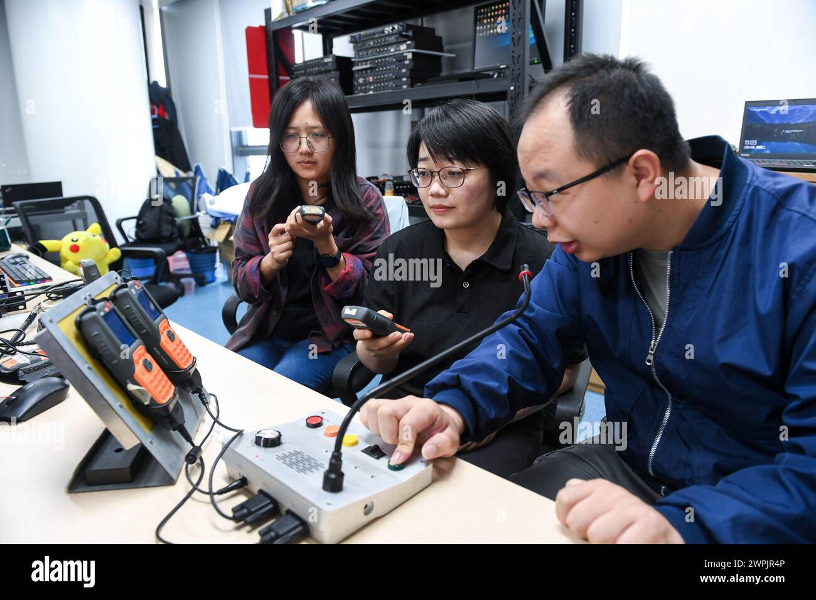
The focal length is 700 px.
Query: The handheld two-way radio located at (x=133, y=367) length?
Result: Looks like 201 mm.
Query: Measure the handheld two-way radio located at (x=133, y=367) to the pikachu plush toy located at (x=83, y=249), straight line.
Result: Roughly 1564 mm in a straight line.
